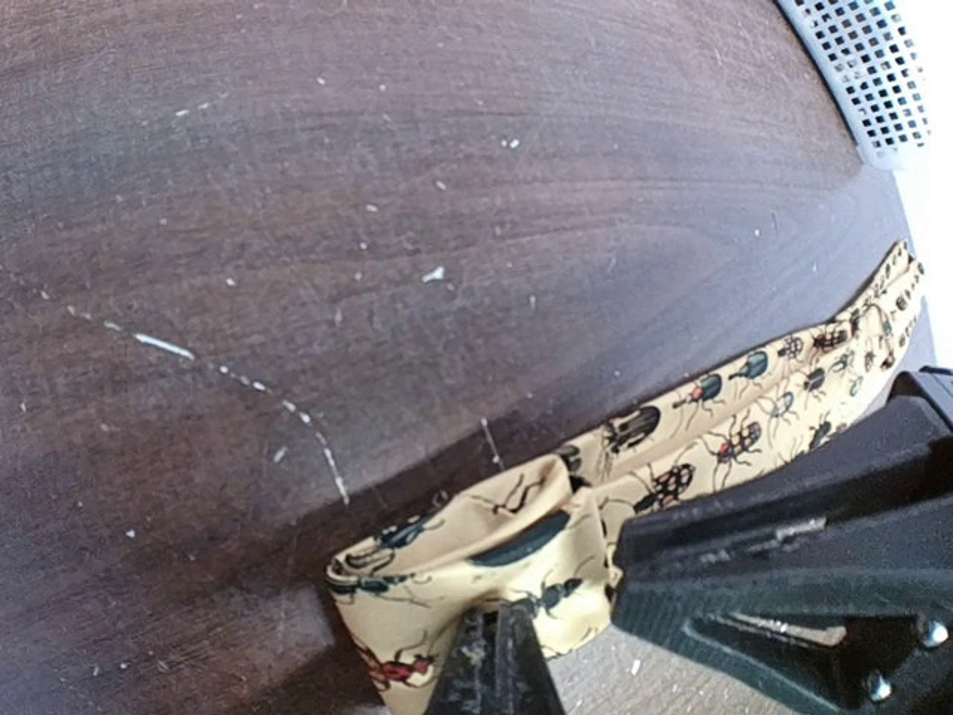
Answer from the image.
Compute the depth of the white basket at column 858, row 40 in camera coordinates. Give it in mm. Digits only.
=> 254
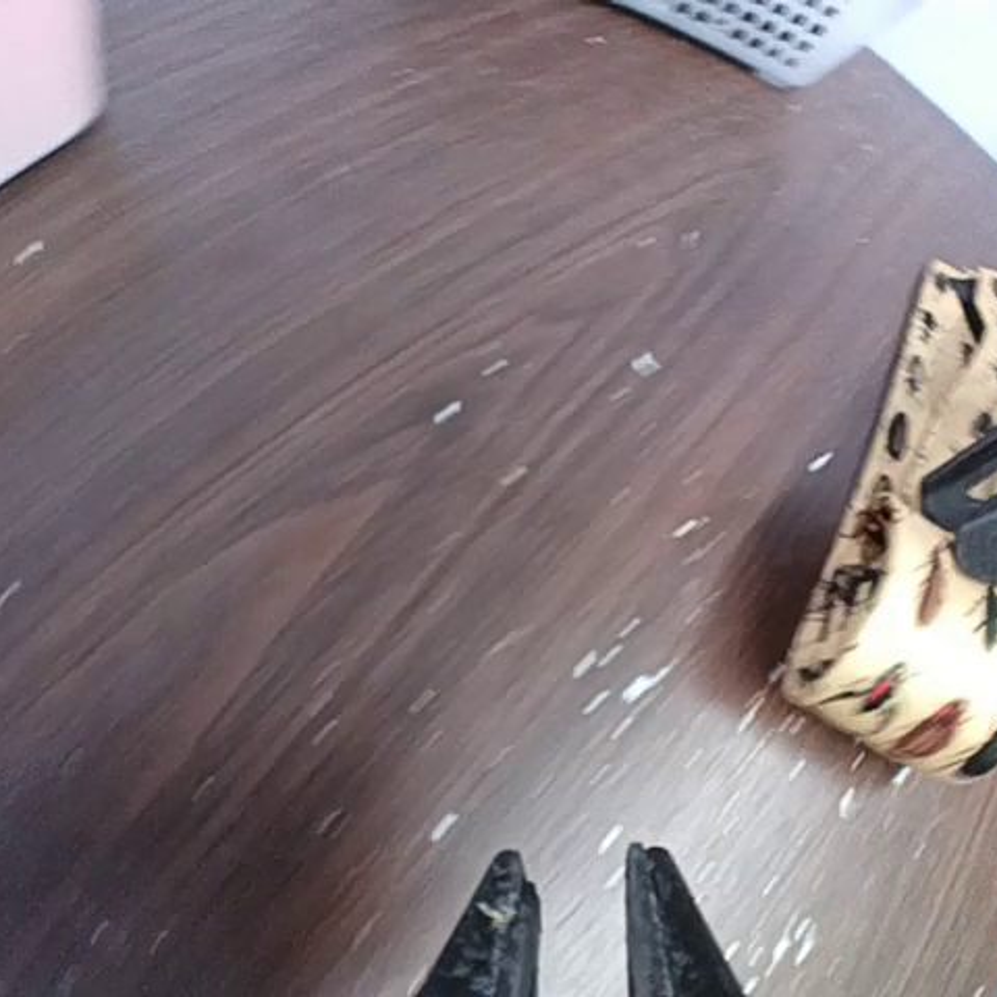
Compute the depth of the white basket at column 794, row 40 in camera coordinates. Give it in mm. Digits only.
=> 286
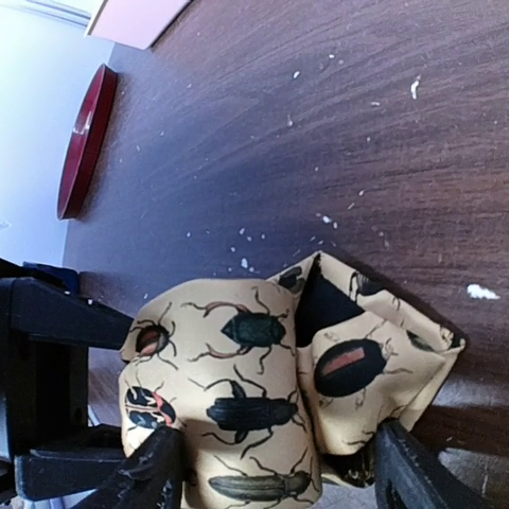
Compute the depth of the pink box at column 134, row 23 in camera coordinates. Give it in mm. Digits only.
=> 322
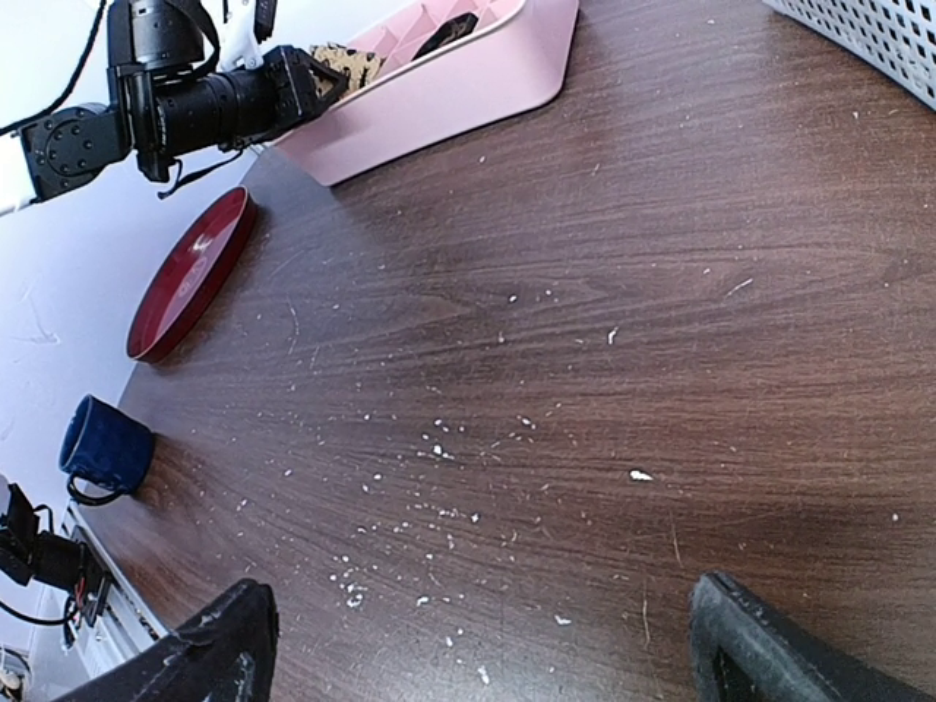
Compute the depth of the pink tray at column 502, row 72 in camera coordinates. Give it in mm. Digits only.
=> 325
